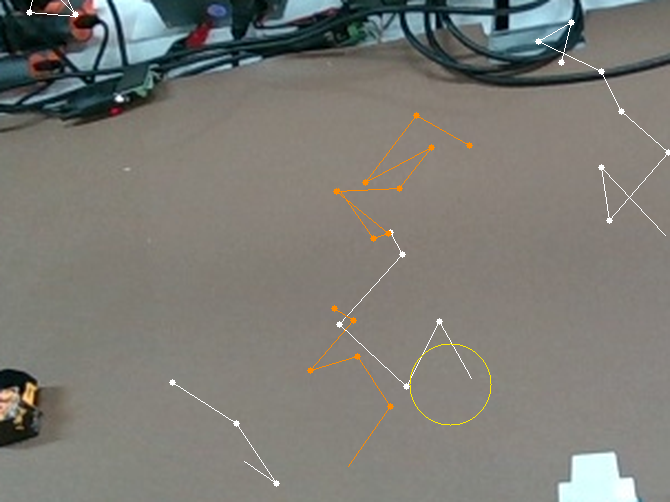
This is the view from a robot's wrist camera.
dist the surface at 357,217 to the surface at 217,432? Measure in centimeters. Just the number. 18.2
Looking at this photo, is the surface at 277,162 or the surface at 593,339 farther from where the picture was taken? surface at 277,162
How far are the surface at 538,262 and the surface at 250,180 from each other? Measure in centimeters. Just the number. 25.2
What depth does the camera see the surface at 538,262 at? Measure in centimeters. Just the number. 55.4
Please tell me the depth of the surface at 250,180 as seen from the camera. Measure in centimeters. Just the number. 69.7
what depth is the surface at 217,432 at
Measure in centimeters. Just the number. 56.5
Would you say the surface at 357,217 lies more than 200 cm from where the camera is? No.
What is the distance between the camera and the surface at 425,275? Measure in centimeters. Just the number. 58.1
